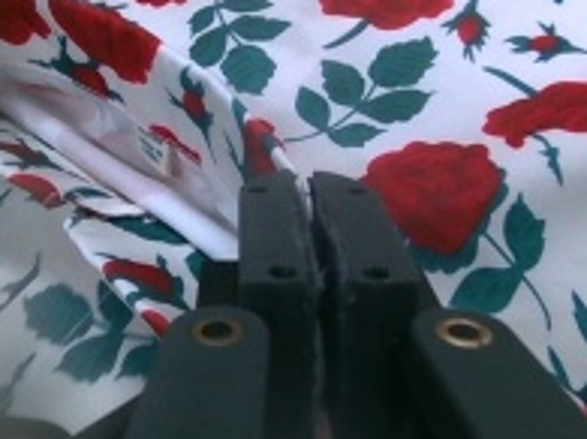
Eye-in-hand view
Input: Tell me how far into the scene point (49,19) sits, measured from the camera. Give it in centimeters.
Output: 16.0 centimeters.
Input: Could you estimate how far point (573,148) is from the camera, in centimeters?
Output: 14.6 centimeters.
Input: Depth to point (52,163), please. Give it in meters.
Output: 0.169 meters.
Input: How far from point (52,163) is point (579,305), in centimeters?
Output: 12.9 centimeters.
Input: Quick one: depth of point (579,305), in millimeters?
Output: 134 millimeters.
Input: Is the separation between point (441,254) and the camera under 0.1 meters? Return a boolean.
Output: False
